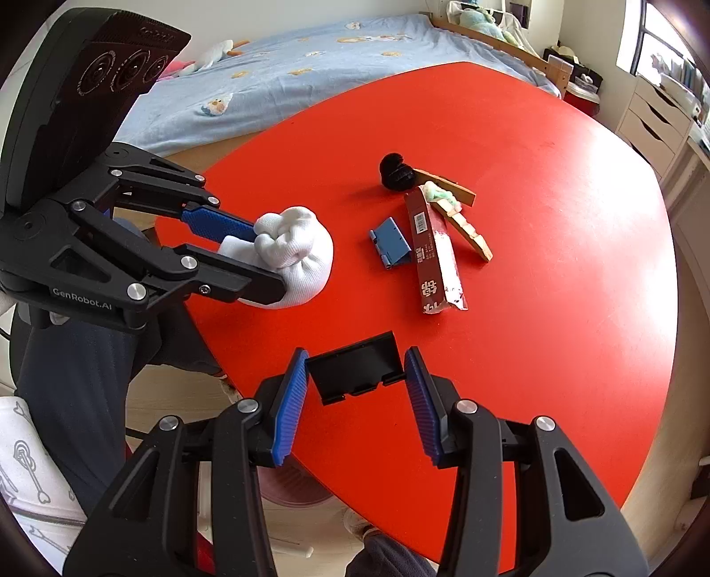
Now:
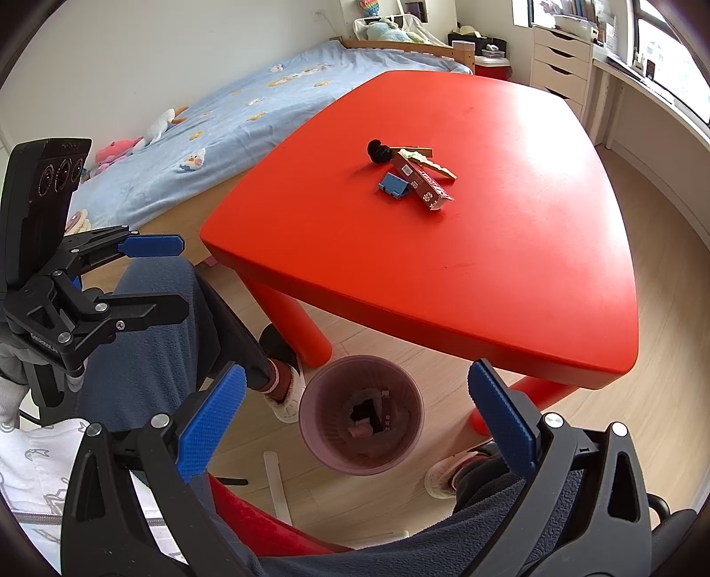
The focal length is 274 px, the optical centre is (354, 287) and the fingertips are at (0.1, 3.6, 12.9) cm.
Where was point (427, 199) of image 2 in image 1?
[427, 292]
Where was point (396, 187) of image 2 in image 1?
[391, 249]
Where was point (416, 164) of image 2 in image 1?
[438, 218]
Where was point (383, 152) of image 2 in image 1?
[401, 176]
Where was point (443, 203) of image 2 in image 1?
[446, 309]
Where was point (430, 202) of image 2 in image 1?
[427, 300]
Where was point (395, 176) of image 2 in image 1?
[397, 229]
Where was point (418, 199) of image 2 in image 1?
[415, 283]
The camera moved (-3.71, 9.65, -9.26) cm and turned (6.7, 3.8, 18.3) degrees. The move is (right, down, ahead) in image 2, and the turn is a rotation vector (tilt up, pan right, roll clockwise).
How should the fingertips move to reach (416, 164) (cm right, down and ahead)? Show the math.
In image 1: (438, 218)
Lens distortion: too large to triangulate
Depth ≈ 28.3 cm
Right of the camera ≈ 7.0 cm
Down from the camera ≈ -13.9 cm
From the fingertips = (right, down, depth) - fingertips = (7.0, -13.9, 28.3) - (0.1, 3.6, 12.9) = (6.9, -17.5, 15.4) cm
If I closed now, would that point be between the fingertips? no
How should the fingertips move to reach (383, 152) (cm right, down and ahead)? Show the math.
In image 1: (401, 176)
Lens distortion: too large to triangulate
Depth ≈ 30.5 cm
Right of the camera ≈ 3.5 cm
Down from the camera ≈ -16.5 cm
From the fingertips = (right, down, depth) - fingertips = (3.5, -16.5, 30.5) - (0.1, 3.6, 12.9) = (3.4, -20.1, 17.6) cm
If I closed now, would that point be between the fingertips? no
